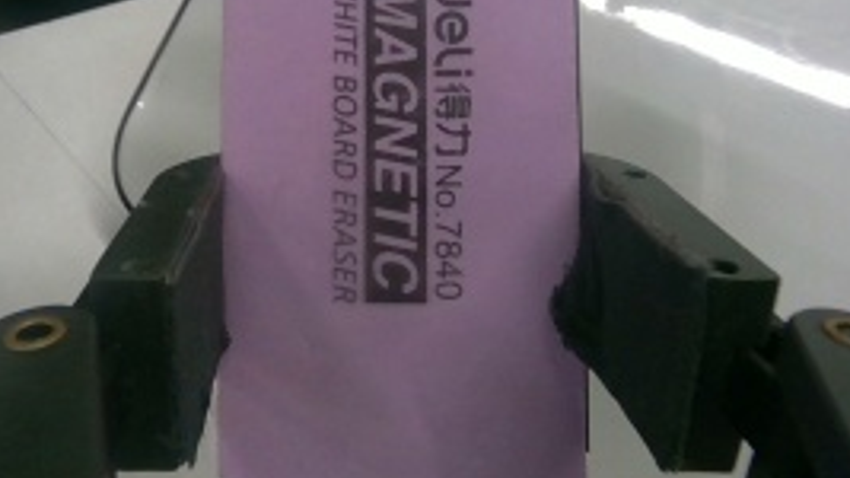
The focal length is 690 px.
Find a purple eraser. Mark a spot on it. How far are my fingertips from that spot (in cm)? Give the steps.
Where the fingertips would meet: at (390, 221), depth ≈ 11.2 cm
Purple eraser: at (405, 380), depth ≈ 9.3 cm
Forward = object depth - fingertip depth = 9.3 - 11.2 = -1.9 cm
Right of the fingertips ≈ 0.1 cm
Down from the fingertips ≈ 2.0 cm
Total distance = √(forward² + right² + down²) = √((-1.9)² + 0.1² + 2.0²) = 2.8 cm
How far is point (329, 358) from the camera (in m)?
0.093
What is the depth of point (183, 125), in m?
0.255
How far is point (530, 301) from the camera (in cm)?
9.0
